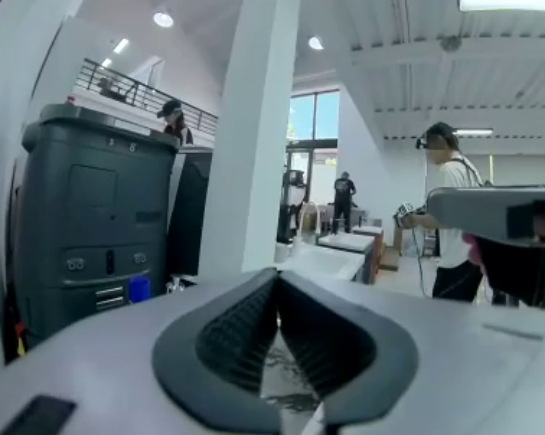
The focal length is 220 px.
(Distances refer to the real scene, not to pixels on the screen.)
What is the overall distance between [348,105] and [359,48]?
3814 mm

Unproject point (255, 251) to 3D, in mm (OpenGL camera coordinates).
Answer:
(-62, -129, -837)

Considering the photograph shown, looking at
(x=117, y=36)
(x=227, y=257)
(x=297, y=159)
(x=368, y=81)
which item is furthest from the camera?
(x=297, y=159)

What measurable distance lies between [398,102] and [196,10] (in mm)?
4820

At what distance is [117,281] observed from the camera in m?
0.690

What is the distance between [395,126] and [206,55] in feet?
18.905

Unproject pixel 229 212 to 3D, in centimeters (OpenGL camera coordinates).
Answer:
(-16.0, 1.6, -81.9)

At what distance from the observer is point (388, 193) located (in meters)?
5.075

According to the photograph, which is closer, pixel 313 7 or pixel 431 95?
pixel 313 7

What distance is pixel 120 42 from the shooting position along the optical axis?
11.010 ft

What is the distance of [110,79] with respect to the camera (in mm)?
3795

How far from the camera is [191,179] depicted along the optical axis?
109.1cm

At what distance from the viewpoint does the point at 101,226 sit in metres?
0.615

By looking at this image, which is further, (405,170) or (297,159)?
(297,159)

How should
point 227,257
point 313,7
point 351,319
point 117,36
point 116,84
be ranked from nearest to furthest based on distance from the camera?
1. point 351,319
2. point 227,257
3. point 313,7
4. point 117,36
5. point 116,84

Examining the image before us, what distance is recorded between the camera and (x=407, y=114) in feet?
10.770

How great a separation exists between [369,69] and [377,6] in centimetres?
109.5

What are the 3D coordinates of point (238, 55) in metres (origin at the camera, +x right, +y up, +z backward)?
(-0.156, 0.719, -0.788)

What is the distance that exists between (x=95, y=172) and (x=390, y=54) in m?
2.740

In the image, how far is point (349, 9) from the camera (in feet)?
4.318

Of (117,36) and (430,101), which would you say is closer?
(430,101)

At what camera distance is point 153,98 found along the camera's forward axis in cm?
487.6

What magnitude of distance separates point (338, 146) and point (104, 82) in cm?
630.3
